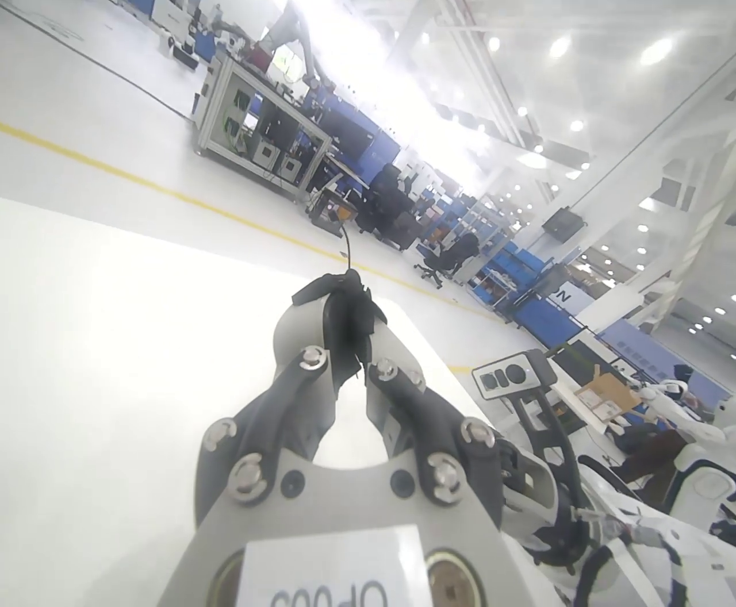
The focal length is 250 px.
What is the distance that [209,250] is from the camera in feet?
5.426

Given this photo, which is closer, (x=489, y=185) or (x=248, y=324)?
(x=248, y=324)

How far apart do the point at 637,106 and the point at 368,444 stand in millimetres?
8432

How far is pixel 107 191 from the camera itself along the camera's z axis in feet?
5.018

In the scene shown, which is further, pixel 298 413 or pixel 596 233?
pixel 596 233

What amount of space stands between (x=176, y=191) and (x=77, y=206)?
754 millimetres

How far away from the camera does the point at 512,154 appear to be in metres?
6.617

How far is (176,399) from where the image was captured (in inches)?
11.29

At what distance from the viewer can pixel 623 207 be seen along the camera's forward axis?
5.490m

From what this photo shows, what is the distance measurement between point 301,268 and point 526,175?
23.689 feet

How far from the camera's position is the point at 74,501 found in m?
0.194

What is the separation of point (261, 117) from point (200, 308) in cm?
343.7

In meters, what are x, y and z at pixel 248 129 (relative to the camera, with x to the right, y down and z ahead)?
(-1.181, -1.924, 2.860)

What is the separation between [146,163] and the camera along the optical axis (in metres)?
2.008

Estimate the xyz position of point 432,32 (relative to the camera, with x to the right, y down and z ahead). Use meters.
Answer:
(1.809, -6.179, 5.887)

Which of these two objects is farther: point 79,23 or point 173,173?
point 79,23

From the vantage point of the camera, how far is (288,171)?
10.392 feet
